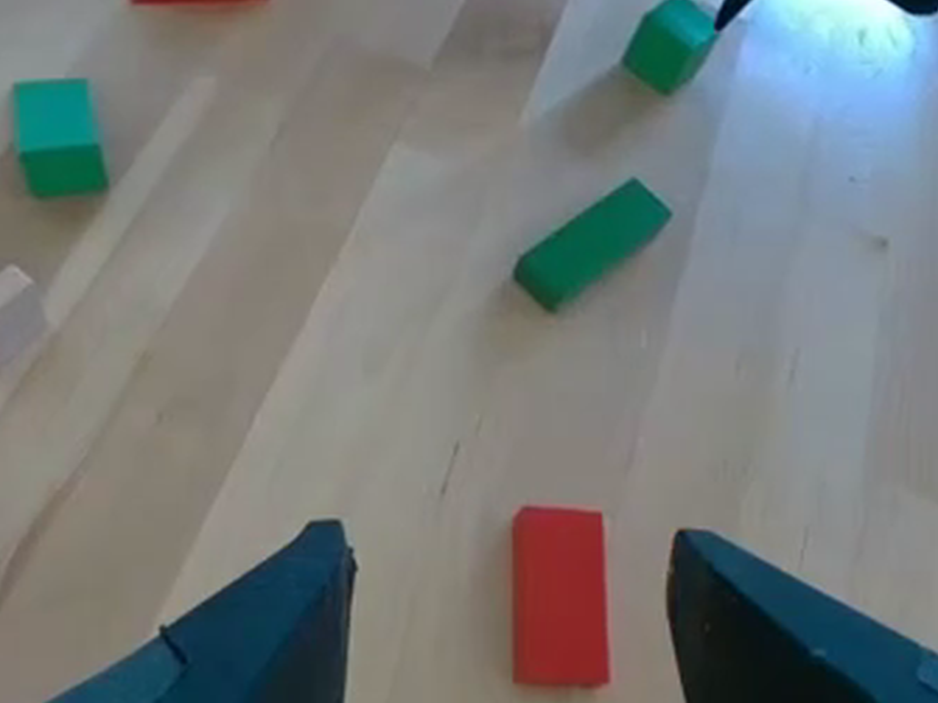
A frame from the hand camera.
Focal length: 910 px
In the wrist camera's frame, what's the left/right, up/down and forward/back translation from the flat red block at (558, 595) to the long green block at (589, 233)? (Unit: cm) A rough figure will do. Use signs: + is right and up and forward.
Answer: +2, +14, +7
Can you confirm whether the flat red block at (558, 595) is narrower than 6 cm?
Answer: Yep.
